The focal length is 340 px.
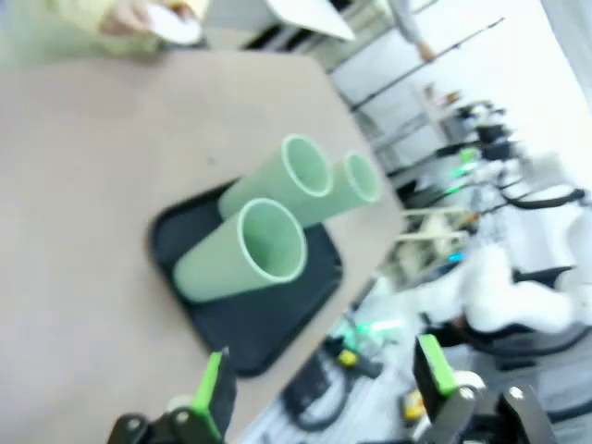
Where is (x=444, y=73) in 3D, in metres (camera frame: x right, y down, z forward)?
(1.238, -1.282, 2.425)

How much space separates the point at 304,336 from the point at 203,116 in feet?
1.312

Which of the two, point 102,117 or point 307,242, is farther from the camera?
point 307,242

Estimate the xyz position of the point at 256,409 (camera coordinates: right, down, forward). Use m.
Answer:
(-0.055, 0.253, 0.420)

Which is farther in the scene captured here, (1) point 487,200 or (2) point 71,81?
(1) point 487,200

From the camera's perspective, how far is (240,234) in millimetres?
302

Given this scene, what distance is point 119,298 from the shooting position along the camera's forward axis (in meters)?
0.344

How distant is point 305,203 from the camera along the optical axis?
1.397ft

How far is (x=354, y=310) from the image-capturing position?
914 mm

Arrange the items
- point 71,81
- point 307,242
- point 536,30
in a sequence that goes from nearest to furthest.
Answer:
1. point 71,81
2. point 307,242
3. point 536,30

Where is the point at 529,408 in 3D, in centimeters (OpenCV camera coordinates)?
(6.6, 5.1, 6.8)

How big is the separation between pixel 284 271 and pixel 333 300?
28.5 cm

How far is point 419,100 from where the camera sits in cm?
184.4

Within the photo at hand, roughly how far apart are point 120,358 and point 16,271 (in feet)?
0.493

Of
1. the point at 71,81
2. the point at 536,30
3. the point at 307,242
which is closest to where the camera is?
the point at 71,81

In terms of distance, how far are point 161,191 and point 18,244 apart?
206 mm

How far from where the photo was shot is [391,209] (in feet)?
3.026

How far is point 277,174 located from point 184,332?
0.225 m

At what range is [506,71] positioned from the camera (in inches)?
87.33

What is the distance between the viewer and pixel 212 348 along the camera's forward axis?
40.1cm

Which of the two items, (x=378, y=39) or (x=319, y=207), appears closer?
(x=319, y=207)

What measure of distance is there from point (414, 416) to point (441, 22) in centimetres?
278.2

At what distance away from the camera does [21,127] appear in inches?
11.82
